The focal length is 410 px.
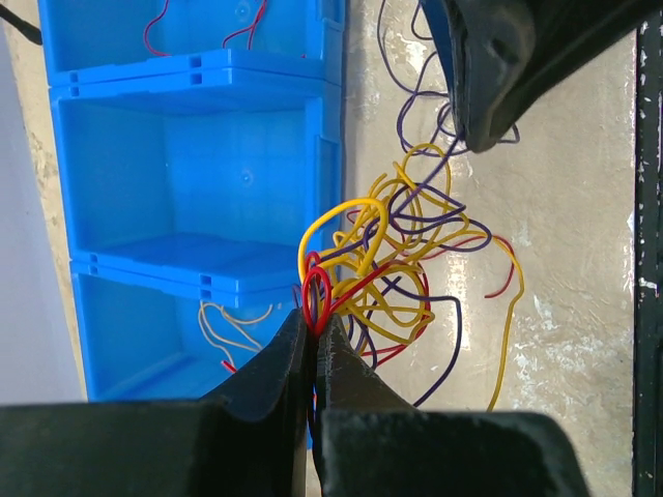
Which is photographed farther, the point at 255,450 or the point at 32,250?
the point at 32,250

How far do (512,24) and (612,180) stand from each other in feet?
0.775

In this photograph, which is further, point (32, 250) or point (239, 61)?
point (32, 250)

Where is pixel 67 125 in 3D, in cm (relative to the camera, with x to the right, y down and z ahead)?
(-23.5, -10.9, 34.7)

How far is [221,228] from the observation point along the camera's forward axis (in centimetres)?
42.4

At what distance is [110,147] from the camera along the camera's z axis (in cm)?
38.1

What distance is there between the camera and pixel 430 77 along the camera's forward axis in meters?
0.309

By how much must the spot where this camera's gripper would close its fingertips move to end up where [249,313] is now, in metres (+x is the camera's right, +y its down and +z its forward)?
(-0.086, 0.041, 0.281)

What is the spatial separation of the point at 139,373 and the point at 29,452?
465 mm

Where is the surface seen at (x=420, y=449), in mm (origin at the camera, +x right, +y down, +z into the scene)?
(6, 15, 31)

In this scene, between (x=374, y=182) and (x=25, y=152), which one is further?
(x=25, y=152)

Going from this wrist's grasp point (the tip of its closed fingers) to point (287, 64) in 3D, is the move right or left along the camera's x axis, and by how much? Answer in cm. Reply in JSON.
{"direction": "left", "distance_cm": 2.7}

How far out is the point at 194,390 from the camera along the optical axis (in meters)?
0.413

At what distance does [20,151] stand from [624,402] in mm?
766

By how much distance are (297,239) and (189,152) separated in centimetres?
15.8

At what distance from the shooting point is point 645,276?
10.52 inches

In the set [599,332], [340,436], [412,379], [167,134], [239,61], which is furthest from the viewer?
[167,134]

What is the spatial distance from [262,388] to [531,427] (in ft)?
0.187

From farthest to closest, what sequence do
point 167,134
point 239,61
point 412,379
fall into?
point 167,134 → point 412,379 → point 239,61

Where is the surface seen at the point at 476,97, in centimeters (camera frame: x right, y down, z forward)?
(4.4, -4.9, 12.7)

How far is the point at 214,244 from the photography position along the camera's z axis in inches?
15.43

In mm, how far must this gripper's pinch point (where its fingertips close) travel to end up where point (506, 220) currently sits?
211

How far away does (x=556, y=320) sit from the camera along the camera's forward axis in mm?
299

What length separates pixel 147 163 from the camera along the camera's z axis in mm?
418

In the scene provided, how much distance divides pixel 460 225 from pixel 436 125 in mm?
80

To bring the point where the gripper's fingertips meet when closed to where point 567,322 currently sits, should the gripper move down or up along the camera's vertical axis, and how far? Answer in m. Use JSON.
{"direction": "down", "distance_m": 0.028}

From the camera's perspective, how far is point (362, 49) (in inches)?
12.93
